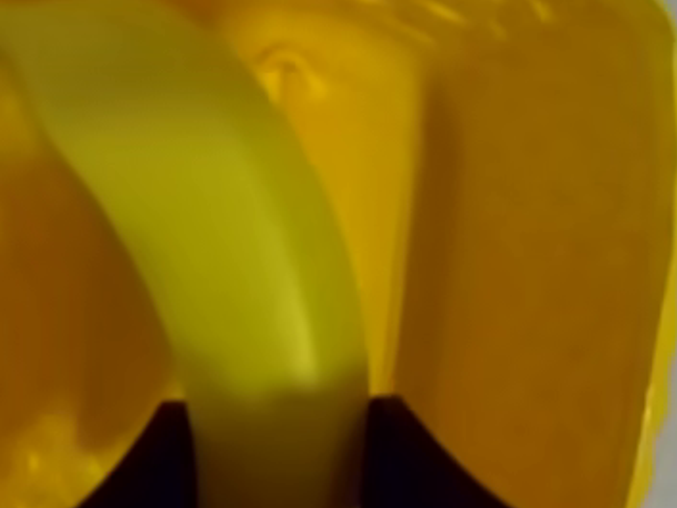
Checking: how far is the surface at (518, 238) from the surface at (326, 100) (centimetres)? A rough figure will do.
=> 8 cm
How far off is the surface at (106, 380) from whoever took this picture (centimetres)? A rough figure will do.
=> 25 cm
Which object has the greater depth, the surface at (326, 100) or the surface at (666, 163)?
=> The surface at (326, 100)
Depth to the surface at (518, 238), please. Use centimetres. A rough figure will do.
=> 22 cm
